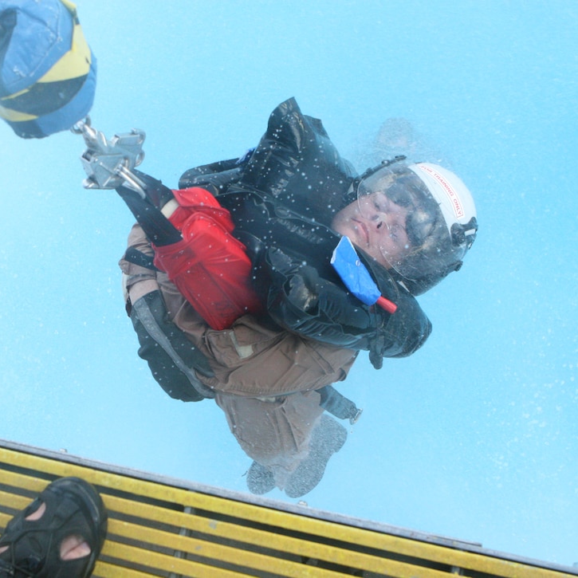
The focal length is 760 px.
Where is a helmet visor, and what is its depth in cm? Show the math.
Pixel: (406, 223)
Edge pixels: (374, 173), (442, 274)
Apparent size = √((442 − 374)² + (274 − 173)²) = 122 px
Real size ≈ 26.3 cm
Depth = focal length × real size ÷ apparent size = 760 × 26.3 ÷ 122 = 163.8 cm
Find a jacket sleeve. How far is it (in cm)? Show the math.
Pixel: (340, 308)
Edge pixels: (255, 273), (425, 340)
Apparent size = √((425 − 255)² + (340 − 273)²) = 183 px
Real size ≈ 34.7 cm
Depth = focal length × real size ÷ apparent size = 760 × 34.7 ÷ 183 = 144.1 cm
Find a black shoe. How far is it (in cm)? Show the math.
Pixel: (316, 457)
Edge pixels: (293, 497), (337, 422)
Apparent size = √((337 − 293)² + (497 − 422)²) = 87 px
Real size ≈ 22.1 cm
Depth = focal length × real size ÷ apparent size = 760 × 22.1 ÷ 87 = 193.1 cm
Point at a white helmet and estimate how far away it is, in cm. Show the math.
Pixel: (425, 218)
Edge pixels: (401, 156), (447, 273)
Apparent size = √((447 − 401)² + (273 − 156)²) = 126 px
Real size ≈ 27.2 cm
Depth = focal length × real size ÷ apparent size = 760 × 27.2 ÷ 126 = 164.1 cm
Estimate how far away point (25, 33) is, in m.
1.106
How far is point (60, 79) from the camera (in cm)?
113.7
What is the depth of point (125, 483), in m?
1.531
